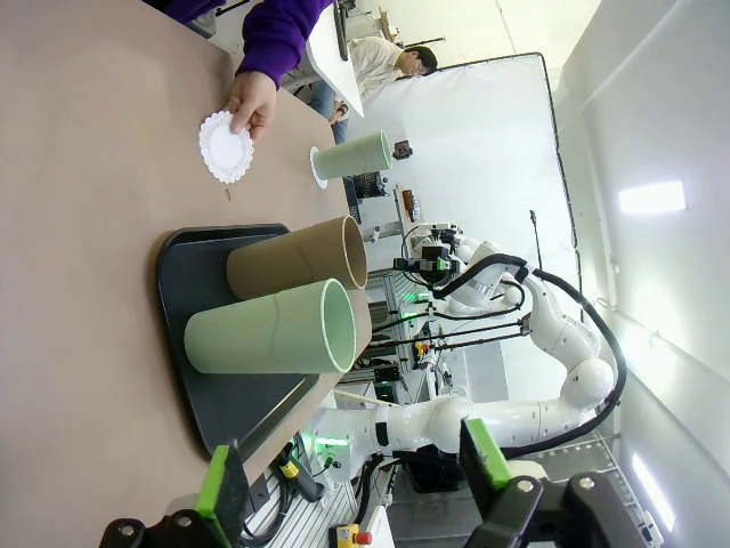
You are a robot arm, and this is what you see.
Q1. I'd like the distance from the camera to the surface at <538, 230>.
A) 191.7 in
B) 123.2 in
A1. B

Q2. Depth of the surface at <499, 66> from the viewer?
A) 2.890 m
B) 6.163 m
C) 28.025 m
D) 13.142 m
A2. A

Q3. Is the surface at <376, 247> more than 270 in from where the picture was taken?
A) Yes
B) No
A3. B

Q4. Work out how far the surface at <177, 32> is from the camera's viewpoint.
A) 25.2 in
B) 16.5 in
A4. B

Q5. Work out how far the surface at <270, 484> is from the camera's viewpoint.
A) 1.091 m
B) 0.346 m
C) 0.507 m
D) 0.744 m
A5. D

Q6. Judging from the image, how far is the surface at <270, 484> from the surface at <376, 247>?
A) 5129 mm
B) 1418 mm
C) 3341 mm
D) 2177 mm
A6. D

